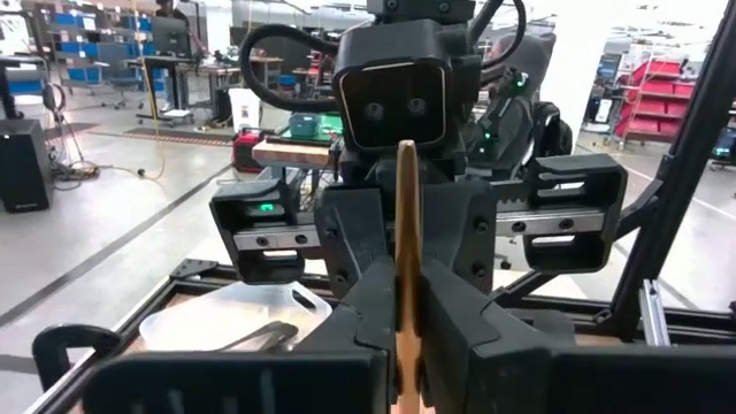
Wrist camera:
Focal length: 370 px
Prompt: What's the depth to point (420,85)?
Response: The depth of point (420,85) is 152 mm.

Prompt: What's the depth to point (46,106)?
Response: The depth of point (46,106) is 3753 mm.

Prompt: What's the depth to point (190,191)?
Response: The depth of point (190,191) is 3337 mm.

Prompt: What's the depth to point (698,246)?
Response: The depth of point (698,246) is 2920 mm.

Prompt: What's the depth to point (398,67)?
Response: The depth of point (398,67) is 147 mm.

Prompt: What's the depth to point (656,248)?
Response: The depth of point (656,248) is 533 mm.

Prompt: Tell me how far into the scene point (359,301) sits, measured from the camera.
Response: Measured from the camera, point (359,301) is 75 mm away.

